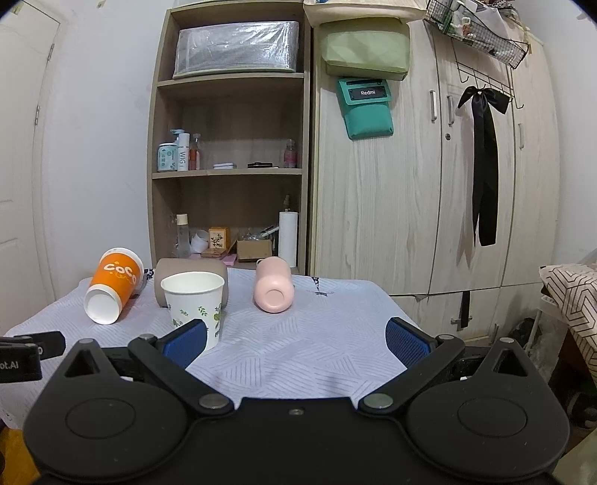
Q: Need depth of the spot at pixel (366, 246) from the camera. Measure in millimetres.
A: 763 millimetres.
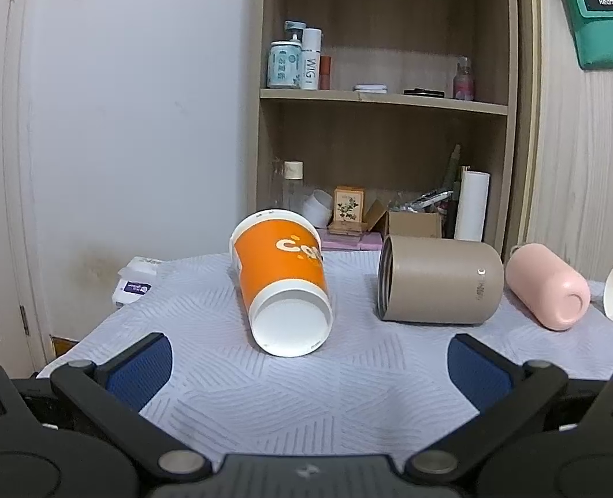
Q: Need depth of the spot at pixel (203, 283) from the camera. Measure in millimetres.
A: 432 millimetres.
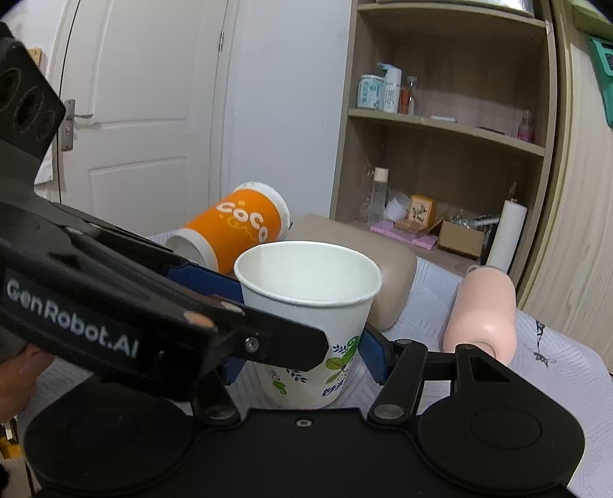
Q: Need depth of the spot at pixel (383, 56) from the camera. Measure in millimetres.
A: 635 millimetres.
